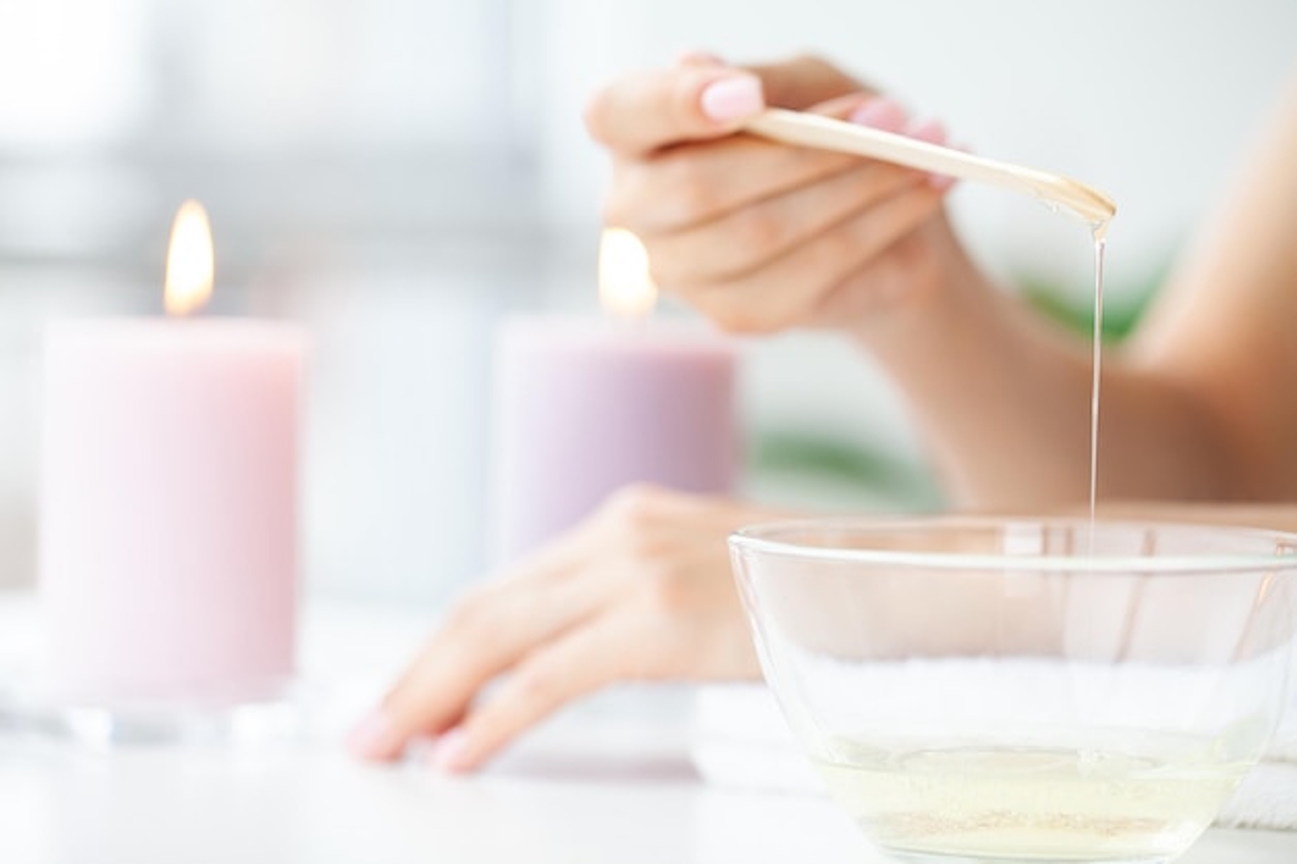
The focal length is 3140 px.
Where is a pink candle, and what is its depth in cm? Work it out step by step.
Position in the image: (170, 506)
Edge pixels: (166, 693), (175, 320)
Apparent span = √((175 − 166)² + (693 − 320)²) = 373 px
True span ≈ 10.0 cm
Distance from the camera = focal length × true span / apparent span = 3140 × 10.0 / 373 = 84.2 cm
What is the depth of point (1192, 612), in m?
0.620
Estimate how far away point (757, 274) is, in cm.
82.7
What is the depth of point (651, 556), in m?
0.806
